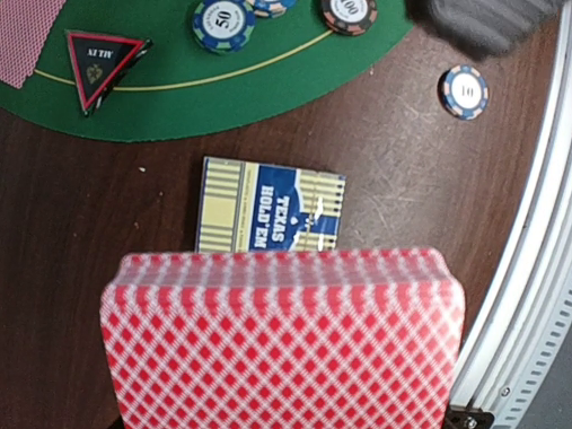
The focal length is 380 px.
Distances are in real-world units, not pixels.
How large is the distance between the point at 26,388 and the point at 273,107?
0.319 metres

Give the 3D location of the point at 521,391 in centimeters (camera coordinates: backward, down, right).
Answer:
(-30.5, 17.7, 24.0)

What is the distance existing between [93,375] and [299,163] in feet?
0.773

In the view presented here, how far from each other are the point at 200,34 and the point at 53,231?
17.6cm

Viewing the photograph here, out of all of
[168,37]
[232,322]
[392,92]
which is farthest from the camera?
[392,92]

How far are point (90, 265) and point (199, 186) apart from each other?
4.00 inches

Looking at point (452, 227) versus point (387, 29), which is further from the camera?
point (452, 227)

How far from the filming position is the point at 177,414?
0.060m

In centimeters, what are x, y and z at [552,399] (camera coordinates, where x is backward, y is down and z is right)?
(-31.4, 20.1, 29.4)

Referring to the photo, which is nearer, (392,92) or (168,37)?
(168,37)

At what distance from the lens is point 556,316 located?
0.297m

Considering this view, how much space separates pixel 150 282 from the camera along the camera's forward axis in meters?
0.060

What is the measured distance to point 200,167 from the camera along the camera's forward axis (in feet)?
0.822

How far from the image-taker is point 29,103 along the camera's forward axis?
0.229 m

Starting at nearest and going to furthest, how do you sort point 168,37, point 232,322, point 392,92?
point 232,322
point 168,37
point 392,92

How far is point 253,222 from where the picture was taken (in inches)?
9.43

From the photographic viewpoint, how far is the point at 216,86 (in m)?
0.242

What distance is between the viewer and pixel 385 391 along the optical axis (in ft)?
0.199

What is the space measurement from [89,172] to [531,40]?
37.5 cm

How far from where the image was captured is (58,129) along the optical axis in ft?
0.767

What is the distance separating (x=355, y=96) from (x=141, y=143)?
0.498 ft

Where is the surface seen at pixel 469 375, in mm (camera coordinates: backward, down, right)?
(-297, 145, 168)

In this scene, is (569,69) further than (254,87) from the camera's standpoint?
Yes
